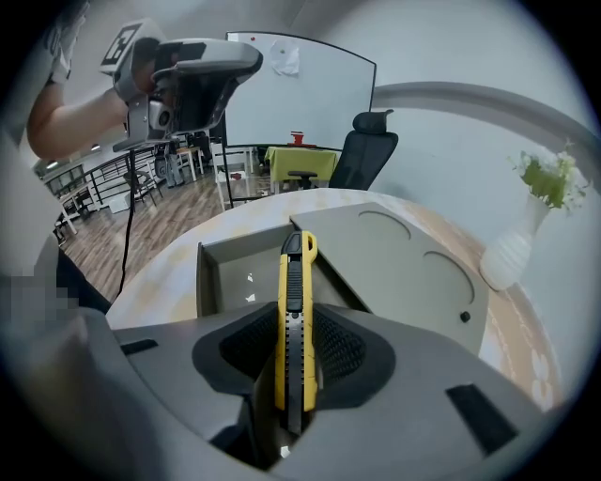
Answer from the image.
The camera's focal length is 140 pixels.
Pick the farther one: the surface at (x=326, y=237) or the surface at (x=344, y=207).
The surface at (x=344, y=207).
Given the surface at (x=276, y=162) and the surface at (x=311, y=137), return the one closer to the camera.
The surface at (x=311, y=137).
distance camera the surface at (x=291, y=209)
31.3 centimeters.
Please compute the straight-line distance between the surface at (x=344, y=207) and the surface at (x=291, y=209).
12.9 centimeters.
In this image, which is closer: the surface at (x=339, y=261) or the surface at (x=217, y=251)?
The surface at (x=339, y=261).
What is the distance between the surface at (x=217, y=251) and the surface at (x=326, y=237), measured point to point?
12.7 centimeters.
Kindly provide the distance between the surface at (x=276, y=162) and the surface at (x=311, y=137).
69.3 centimeters.
